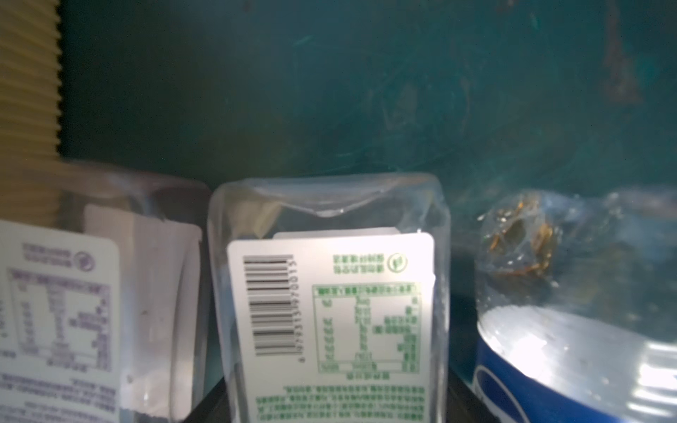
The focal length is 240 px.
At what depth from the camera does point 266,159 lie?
0.321 feet

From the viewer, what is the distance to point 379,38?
0.089m

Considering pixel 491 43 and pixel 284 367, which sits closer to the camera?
pixel 284 367

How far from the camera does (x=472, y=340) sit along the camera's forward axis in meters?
0.107

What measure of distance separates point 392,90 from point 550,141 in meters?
0.065

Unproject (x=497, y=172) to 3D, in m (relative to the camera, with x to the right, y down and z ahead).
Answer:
(0.066, -0.022, 0.095)

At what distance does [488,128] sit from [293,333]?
10.0cm

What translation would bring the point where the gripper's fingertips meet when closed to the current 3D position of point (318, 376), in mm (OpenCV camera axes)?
(-3, -14, -29)

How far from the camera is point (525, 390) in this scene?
6.4cm

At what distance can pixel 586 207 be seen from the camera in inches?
3.75

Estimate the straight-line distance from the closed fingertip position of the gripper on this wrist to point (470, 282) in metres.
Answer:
0.068

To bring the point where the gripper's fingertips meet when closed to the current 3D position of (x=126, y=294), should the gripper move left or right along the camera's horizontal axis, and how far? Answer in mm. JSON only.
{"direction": "left", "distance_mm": 58}

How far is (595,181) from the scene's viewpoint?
94 mm

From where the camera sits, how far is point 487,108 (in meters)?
0.092

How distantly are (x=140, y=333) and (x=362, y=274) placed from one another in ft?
0.220

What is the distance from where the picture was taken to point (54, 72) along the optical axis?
3.68 inches

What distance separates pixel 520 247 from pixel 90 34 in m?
0.187

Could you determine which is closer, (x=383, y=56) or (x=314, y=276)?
(x=314, y=276)

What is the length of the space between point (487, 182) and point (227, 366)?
0.363 feet

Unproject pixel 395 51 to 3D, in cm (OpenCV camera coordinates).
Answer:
(2.3, -6.4, 9.0)

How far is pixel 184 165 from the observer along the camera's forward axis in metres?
0.099

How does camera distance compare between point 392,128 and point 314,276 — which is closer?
point 314,276

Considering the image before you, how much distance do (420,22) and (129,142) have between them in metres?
0.123

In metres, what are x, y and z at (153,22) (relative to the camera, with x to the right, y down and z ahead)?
(-0.069, -0.075, 0.091)
